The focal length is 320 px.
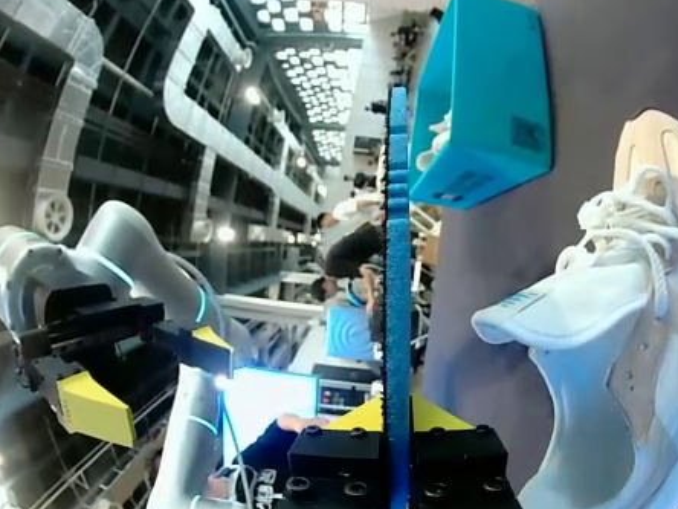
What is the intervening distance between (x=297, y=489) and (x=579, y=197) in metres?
0.361

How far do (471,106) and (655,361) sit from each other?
34.0 cm

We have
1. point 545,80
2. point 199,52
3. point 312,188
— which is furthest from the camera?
point 312,188

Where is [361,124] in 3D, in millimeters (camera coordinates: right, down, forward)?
(430, -3098, 7237)

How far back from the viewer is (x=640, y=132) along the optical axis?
0.125 metres

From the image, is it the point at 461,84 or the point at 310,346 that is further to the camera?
the point at 310,346

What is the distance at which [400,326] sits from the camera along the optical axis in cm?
8.1

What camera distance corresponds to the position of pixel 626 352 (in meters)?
0.091

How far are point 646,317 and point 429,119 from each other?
70.4 centimetres

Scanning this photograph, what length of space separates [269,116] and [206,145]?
246.7cm

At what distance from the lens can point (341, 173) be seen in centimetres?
765.3

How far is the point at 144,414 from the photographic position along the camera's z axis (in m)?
4.806

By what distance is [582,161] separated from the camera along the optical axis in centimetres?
26.6

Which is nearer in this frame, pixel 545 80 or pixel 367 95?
pixel 545 80

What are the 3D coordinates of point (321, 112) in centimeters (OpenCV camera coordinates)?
(-57.1, -365.1, 775.2)

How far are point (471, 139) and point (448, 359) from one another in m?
0.531

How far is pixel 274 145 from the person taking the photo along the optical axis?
8282 millimetres

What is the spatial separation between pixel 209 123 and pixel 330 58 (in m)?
3.214

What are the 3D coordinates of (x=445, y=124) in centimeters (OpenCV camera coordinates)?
(17.7, -23.2, 51.1)

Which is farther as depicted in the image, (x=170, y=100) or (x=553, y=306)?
(x=170, y=100)

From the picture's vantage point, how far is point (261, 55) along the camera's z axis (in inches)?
277.81

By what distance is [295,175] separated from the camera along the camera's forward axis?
8317mm

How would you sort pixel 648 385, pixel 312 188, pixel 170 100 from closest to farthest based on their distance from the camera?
pixel 648 385
pixel 170 100
pixel 312 188
